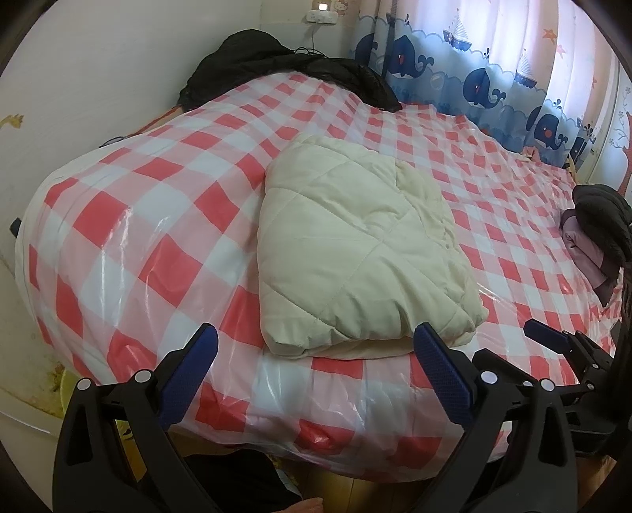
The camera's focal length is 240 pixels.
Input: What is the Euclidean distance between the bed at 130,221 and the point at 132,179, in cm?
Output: The distance is about 7.1 cm.
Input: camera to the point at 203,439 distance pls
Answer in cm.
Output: Maybe 17.8 cm.
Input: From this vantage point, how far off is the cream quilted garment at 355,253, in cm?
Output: Depth: 19.3 cm.
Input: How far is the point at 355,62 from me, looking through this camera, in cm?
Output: Somewhere near 74.7 cm.
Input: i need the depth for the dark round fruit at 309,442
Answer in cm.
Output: The camera can't see the dark round fruit from here.
